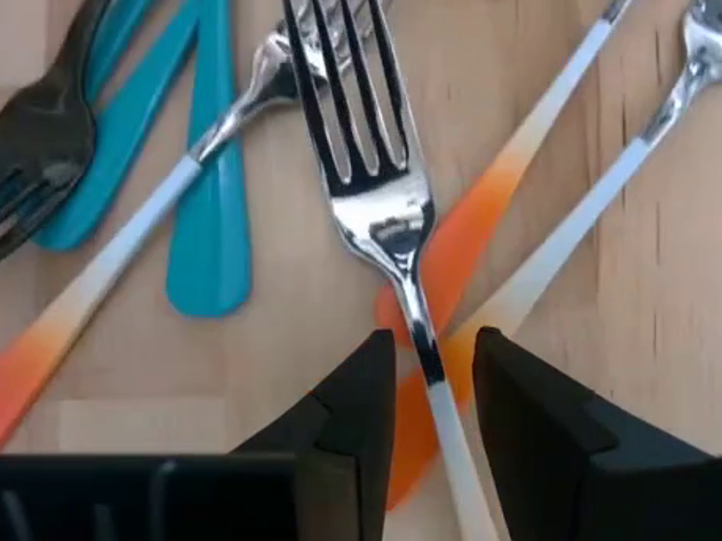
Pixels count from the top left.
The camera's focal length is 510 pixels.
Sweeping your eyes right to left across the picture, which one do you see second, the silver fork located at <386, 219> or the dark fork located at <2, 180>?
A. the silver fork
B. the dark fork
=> B
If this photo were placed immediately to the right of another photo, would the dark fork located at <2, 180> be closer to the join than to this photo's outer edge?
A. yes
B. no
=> A
